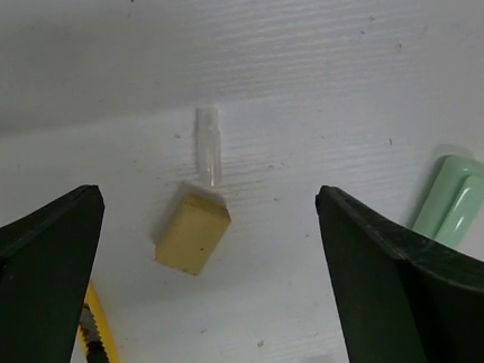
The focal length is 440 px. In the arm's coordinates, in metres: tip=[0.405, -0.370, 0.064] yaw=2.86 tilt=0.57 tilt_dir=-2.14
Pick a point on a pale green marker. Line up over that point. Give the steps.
Pale green marker: at (462, 185)
Where the gripper would land: (195, 150)
Offset right in the picture ≈ 0.124 m
Offset up in the picture ≈ -0.022 m
Picture right, in the arm's axes = (cos(yaw), sin(yaw)) = (cos(2.86), sin(2.86)) = (-0.961, 0.278)
Picture up, in the arm's axes = (-sin(yaw), cos(yaw)) = (-0.278, -0.961)
Move = offset right × picture right + offset up × picture up = 0.124 × (-0.961, 0.278) + (-0.022) × (-0.278, -0.961) = (-0.113, 0.056) m
Target = tip + move = (0.405, -0.370) + (-0.113, 0.056) = (0.292, -0.314) m
Length of the move = √((-0.113)² + 0.056²) = 0.126 m
Lined up before moving (within 0.02 m)? 0.126 ≥ 0.02, so no
